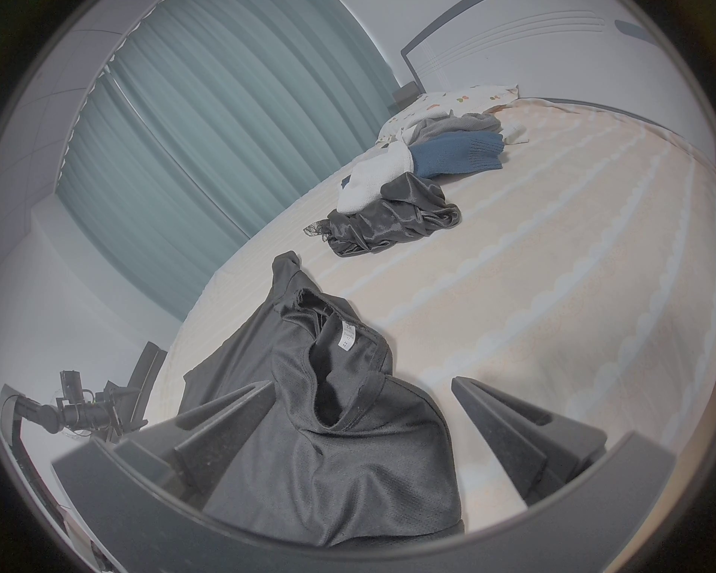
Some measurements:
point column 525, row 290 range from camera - 0.135 meters
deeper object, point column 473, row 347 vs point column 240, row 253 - Point column 240, row 253
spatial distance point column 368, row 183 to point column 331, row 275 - 0.166 meters
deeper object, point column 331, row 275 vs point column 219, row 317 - Point column 219, row 317
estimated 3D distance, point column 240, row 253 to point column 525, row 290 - 1.344 meters
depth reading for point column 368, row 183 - 0.304 meters
